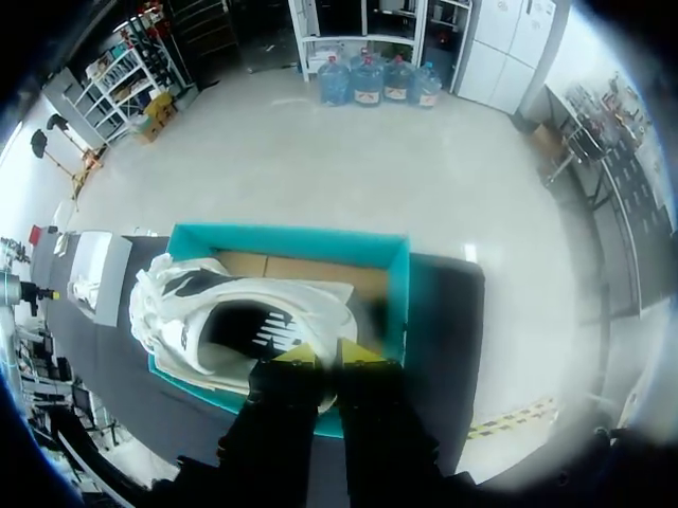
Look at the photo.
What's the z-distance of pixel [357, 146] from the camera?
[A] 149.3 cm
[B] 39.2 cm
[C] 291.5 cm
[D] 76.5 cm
[A] 149.3 cm
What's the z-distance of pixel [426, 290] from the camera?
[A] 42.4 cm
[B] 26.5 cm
[A] 42.4 cm
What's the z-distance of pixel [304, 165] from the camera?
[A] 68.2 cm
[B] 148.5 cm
[B] 148.5 cm
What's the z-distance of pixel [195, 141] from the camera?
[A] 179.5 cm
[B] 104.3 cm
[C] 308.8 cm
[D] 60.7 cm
[A] 179.5 cm
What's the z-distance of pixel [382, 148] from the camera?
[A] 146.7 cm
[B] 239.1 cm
[A] 146.7 cm
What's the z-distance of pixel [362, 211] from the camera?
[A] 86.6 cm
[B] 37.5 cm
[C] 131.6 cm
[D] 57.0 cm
[C] 131.6 cm
